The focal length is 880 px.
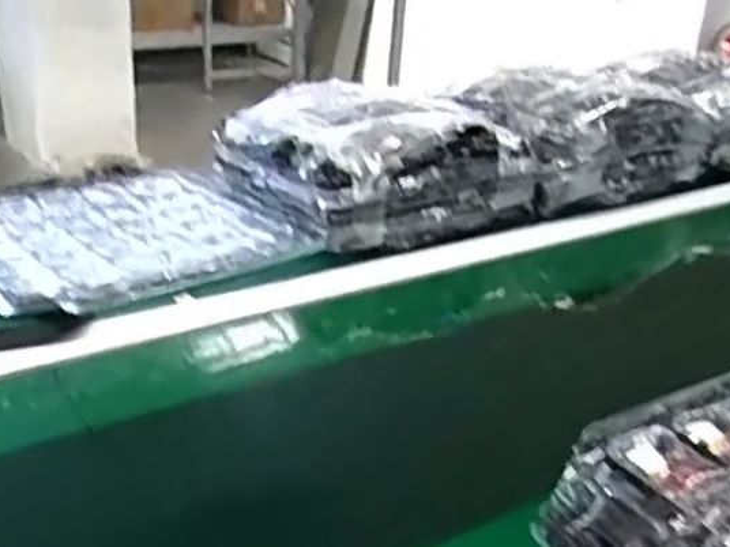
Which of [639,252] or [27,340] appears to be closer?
[27,340]

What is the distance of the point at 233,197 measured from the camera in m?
0.984

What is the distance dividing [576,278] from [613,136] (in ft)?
0.585

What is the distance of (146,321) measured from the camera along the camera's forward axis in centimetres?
77.1

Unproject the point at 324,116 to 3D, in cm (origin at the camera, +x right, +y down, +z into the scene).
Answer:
(-4.6, -18.0, 100.4)

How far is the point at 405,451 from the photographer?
4.277 feet

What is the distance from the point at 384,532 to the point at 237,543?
0.227 metres

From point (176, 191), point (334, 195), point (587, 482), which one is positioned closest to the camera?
point (587, 482)

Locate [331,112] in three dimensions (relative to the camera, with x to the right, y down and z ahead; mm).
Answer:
(-38, -183, 995)

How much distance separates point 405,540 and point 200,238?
2.287ft

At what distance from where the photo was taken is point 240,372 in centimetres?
84.9

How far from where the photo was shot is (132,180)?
1.017m

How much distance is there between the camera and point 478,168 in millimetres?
960

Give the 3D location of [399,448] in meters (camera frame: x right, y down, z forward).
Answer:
(0.051, 0.260, 1.308)

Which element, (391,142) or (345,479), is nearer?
(391,142)

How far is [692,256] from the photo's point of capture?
4.162 ft

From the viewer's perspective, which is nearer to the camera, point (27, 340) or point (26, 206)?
point (27, 340)

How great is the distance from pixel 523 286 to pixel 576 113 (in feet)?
0.732

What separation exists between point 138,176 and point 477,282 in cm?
41.6

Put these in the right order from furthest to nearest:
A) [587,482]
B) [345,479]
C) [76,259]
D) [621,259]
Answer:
[345,479], [621,259], [76,259], [587,482]

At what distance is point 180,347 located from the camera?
0.803m

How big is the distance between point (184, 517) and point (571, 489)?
978 millimetres

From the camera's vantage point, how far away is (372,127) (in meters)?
0.968
